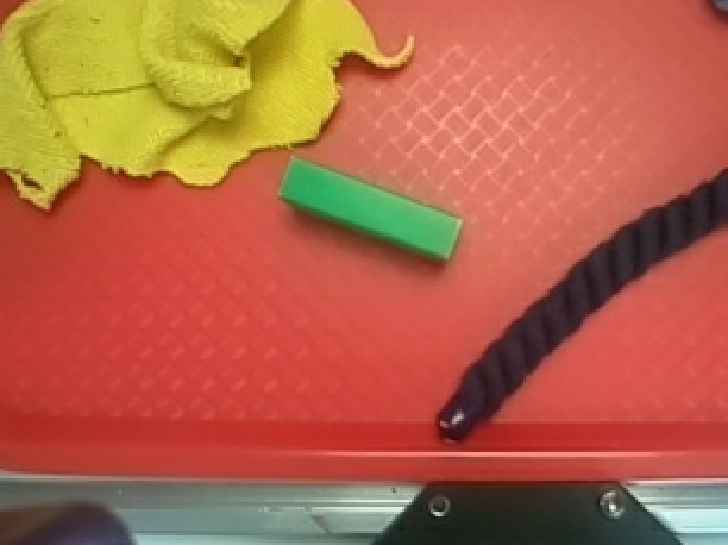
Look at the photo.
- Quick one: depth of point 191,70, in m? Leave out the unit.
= 0.261
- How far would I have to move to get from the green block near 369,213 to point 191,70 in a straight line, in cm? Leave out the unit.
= 7.4
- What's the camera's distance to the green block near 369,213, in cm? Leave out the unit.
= 26.0
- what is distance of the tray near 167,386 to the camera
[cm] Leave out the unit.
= 29.1
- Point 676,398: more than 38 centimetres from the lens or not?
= No
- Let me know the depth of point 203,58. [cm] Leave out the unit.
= 26.4
